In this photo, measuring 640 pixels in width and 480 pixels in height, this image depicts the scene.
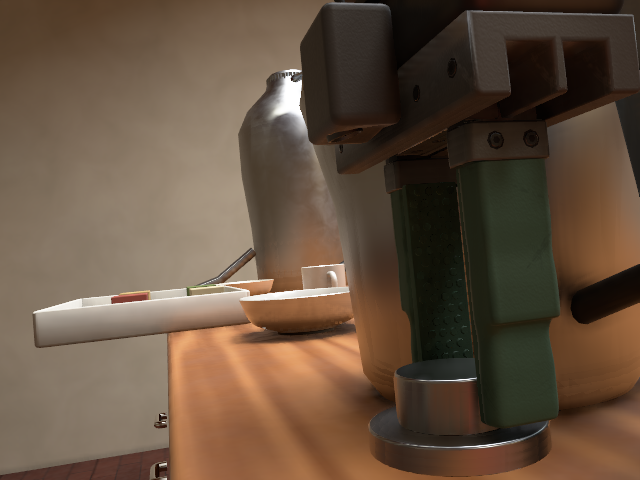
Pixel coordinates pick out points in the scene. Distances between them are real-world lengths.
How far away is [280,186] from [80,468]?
7.563 feet

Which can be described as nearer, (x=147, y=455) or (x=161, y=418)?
(x=161, y=418)

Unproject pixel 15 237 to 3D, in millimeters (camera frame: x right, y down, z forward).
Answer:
(-1796, -15, 3459)

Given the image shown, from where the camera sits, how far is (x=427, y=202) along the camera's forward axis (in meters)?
0.21

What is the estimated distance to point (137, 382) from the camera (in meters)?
3.59

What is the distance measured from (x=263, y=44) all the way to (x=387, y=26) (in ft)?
12.98

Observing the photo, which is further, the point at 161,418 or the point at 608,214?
the point at 161,418

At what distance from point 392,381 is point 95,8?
3.88 metres

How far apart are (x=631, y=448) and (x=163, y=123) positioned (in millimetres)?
3716

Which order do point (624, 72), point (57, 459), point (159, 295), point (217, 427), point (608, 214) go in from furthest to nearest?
point (57, 459) → point (159, 295) → point (217, 427) → point (608, 214) → point (624, 72)

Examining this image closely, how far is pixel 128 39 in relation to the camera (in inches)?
145.19

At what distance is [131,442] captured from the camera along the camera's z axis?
11.672 feet

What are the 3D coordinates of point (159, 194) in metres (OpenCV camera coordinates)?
(-1.008, -0.286, 3.682)

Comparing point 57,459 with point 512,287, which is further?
point 57,459

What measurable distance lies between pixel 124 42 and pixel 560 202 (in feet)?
12.51

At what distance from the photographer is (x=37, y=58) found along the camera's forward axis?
3546mm

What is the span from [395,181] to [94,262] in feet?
11.93

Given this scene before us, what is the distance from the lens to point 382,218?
37.2 cm

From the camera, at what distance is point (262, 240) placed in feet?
7.15

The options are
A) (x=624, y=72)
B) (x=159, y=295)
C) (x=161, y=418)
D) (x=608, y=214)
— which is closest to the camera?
(x=624, y=72)

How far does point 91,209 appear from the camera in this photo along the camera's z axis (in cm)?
357.5

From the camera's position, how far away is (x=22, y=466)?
340.0cm

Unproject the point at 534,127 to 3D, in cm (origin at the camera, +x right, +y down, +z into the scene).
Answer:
(5.9, -3.1, 16.1)
